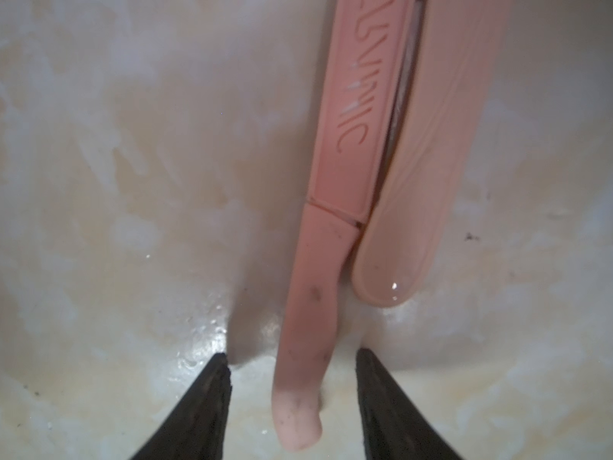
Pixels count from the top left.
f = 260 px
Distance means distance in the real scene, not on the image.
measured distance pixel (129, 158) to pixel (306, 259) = 7 cm
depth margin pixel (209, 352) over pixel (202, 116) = 2 cm
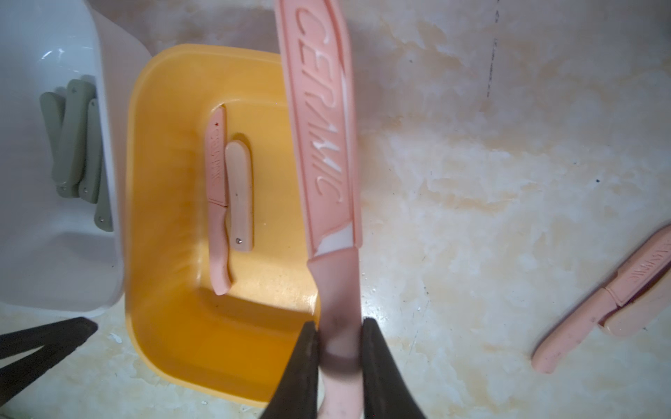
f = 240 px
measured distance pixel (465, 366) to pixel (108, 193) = 40 cm
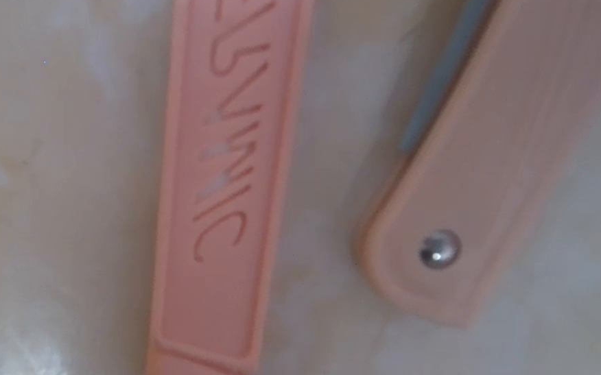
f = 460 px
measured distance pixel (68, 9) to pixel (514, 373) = 10 cm
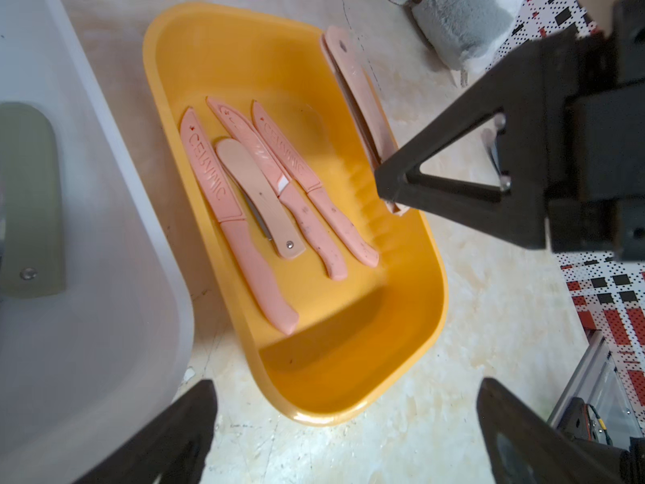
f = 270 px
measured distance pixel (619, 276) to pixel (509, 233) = 62 cm
